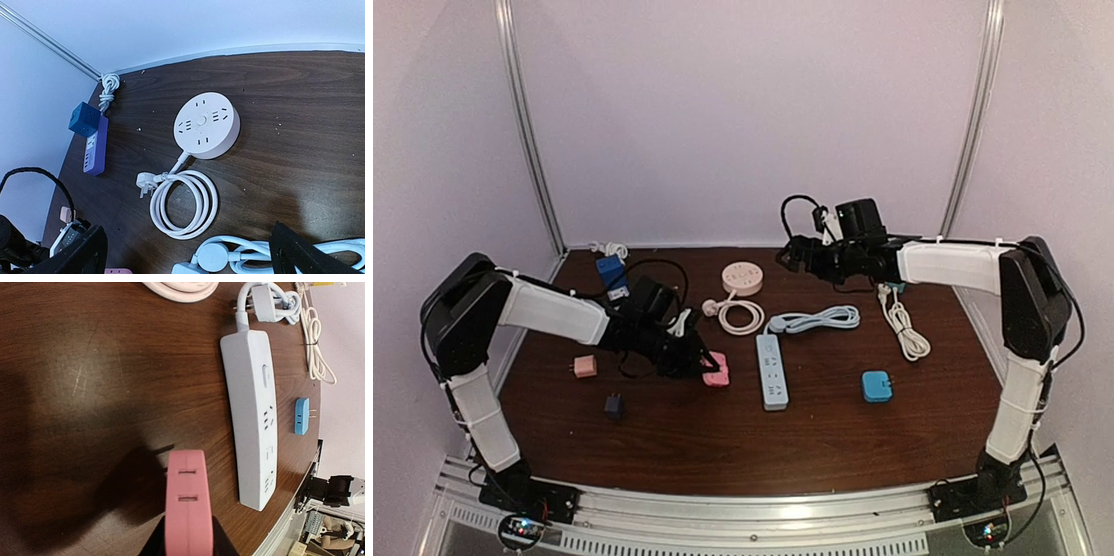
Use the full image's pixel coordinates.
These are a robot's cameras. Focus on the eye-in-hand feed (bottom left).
Are my finger tips less than 5 inches off from the long white power strip located at (251, 413)? Answer yes or no.
yes
For pointing straight at the pink rectangular plastic socket block located at (185, 498), is the needed shift up or down in the camera frame? Answer in a sentence.
For the fingers to point right at the pink rectangular plastic socket block located at (185, 498), the wrist-cam view says move up.
